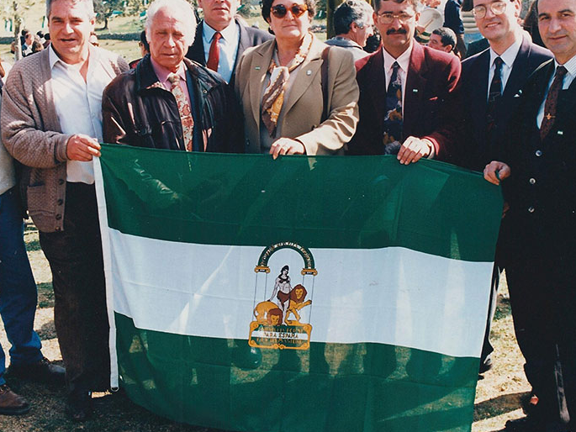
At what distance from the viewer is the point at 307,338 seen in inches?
137

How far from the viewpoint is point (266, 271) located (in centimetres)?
347

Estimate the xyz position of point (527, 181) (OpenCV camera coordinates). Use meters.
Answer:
(1.18, -0.17, 3.43)

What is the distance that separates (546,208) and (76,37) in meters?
2.57

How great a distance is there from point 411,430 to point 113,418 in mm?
1656

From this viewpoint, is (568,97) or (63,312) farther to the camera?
(63,312)

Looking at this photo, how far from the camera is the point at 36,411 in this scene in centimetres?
400

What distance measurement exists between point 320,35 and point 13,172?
24373mm

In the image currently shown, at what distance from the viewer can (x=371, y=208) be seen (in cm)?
341

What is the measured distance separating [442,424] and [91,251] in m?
2.07

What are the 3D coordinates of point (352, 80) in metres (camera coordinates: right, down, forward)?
(0.34, -0.72, 3.67)

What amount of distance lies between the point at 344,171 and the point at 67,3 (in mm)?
1704

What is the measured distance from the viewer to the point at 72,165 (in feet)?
12.1

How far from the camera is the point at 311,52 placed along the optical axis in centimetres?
367

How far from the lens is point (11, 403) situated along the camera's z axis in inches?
156

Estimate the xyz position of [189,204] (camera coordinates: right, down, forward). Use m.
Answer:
(-0.51, -0.06, 3.54)

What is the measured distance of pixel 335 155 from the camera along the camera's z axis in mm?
3419

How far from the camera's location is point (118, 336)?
12.5ft

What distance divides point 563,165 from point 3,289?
10.5 feet
